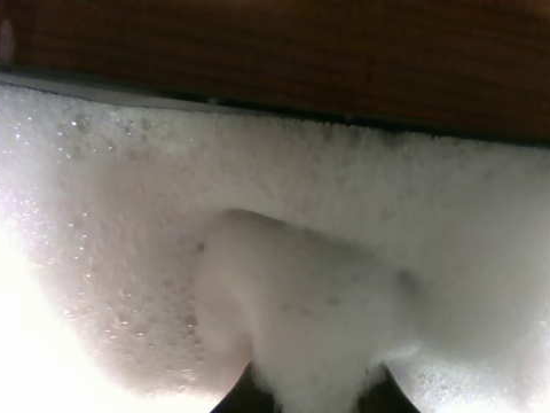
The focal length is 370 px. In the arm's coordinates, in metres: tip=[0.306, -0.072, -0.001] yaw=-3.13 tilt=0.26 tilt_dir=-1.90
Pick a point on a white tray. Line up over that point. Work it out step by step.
White tray: pixel (52, 172)
Going straight down, the gripper lands at: (310, 327)
Error right in the picture ≈ -0.060 m
Error up in the picture ≈ 0.042 m
Picture right, in the arm's axes = (cos(yaw), sin(yaw)) = (cos(-3.13), sin(-3.13)) = (-1.000, -0.012)
Picture up, in the arm's axes = (-sin(yaw), cos(yaw)) = (0.012, -1.000)
Move = error right * picture right + error up * picture up = -0.060 * (-1.000, -0.012) + 0.042 * (0.012, -1.000) = (0.061, -0.041) m
Target = tip + move = (0.306, -0.072) + (0.061, -0.041) = (0.367, -0.113) m
Distance to move = sqrt(0.061^2 + (-0.041)^2) = 0.073 m
Already lined up (within 0.02 m)? 0.073 >= 0.02, so no
